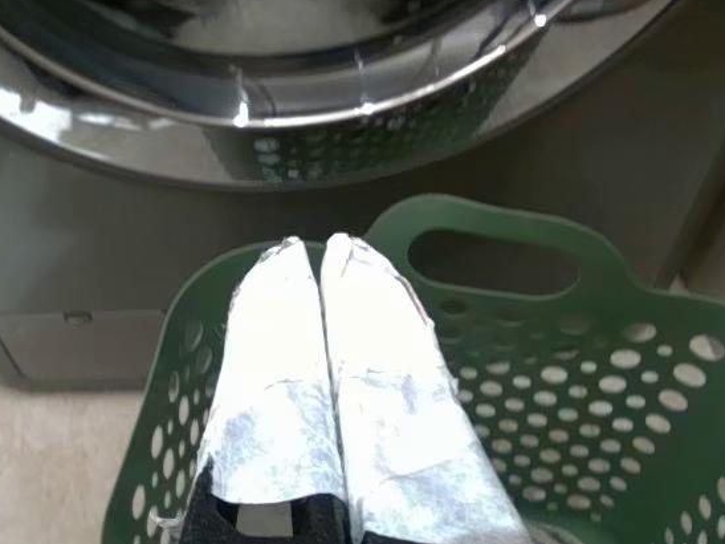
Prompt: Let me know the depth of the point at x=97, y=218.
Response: About 23.8 in.

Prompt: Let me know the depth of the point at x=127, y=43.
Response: About 20.1 in.

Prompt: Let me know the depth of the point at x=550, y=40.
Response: About 20.6 in.

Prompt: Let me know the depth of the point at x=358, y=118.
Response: About 21.2 in.

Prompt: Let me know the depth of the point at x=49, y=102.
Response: About 20.1 in.

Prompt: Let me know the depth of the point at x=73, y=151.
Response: About 21.3 in.

